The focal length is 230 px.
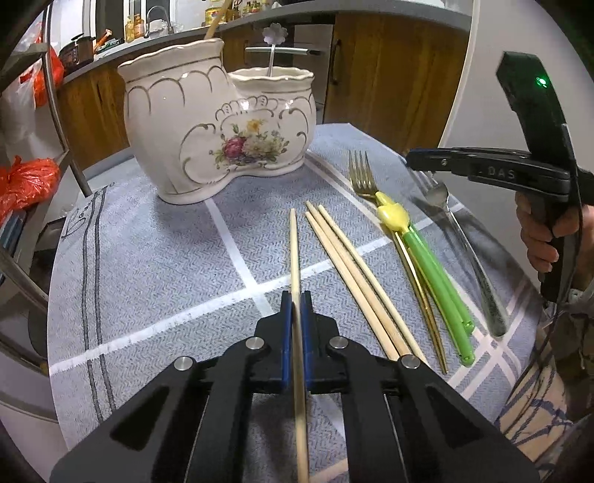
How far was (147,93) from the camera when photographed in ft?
0.33

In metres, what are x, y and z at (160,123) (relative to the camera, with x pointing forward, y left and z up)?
(0.117, 0.088, 0.079)

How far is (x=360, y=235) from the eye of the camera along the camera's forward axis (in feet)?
0.56

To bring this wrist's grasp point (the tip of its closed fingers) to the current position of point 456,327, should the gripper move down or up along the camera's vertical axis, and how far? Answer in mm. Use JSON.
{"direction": "down", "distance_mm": 19}

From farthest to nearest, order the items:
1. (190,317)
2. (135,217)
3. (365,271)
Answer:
1. (135,217)
2. (365,271)
3. (190,317)

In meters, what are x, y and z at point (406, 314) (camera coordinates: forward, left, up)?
(0.128, -0.071, -0.045)

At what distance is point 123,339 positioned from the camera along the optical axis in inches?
4.07

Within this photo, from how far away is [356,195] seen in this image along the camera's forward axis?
7.93 inches

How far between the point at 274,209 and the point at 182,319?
0.358 ft

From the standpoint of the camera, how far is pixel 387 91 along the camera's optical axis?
0.42m

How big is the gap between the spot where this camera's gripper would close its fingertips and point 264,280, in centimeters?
2.4

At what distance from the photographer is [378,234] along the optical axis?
0.563ft

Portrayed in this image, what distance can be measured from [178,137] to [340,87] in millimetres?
594

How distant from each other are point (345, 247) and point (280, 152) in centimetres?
9.8

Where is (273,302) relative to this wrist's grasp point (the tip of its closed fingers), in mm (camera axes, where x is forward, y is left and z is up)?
(1, 12, 0)

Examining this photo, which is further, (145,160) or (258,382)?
(145,160)

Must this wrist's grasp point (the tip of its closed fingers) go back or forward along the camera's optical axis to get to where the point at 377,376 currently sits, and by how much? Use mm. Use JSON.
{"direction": "back", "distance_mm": 74}

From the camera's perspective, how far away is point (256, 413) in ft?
0.29

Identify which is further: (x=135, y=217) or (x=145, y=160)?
(x=135, y=217)

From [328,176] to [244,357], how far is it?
0.624 ft

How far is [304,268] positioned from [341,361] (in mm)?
85

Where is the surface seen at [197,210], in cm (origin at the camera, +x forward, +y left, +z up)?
(17.9, 8.2, 2.8)

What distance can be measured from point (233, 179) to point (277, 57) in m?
0.82

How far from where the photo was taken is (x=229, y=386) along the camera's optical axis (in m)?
0.05

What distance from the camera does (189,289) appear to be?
0.13 metres

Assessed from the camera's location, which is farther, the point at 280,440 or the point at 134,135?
the point at 134,135

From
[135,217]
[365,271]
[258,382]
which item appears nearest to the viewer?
[258,382]
